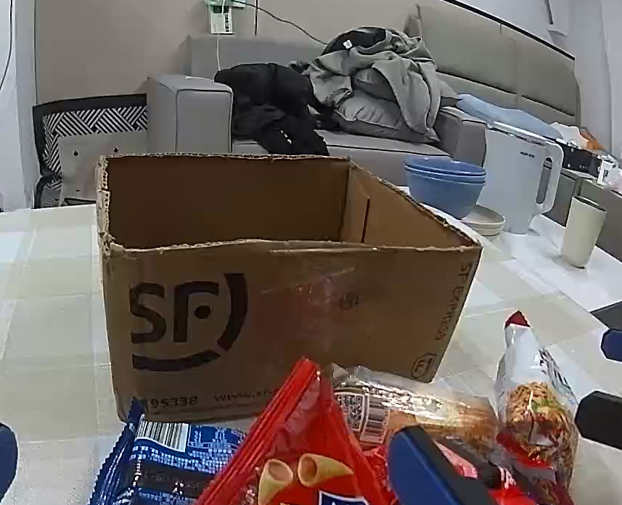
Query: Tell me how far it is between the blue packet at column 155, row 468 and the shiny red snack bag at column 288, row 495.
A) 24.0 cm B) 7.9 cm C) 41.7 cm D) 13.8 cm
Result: B) 7.9 cm
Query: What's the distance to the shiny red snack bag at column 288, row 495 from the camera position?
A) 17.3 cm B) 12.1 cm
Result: A) 17.3 cm
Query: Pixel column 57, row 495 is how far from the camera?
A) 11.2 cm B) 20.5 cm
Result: B) 20.5 cm
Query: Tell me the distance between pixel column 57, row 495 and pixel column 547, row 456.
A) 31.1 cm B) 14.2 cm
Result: A) 31.1 cm
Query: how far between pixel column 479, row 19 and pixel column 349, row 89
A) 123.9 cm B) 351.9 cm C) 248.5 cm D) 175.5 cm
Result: D) 175.5 cm
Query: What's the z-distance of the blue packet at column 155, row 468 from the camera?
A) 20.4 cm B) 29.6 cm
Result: A) 20.4 cm
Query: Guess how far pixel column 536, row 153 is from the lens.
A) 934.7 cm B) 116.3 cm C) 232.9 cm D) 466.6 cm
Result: B) 116.3 cm
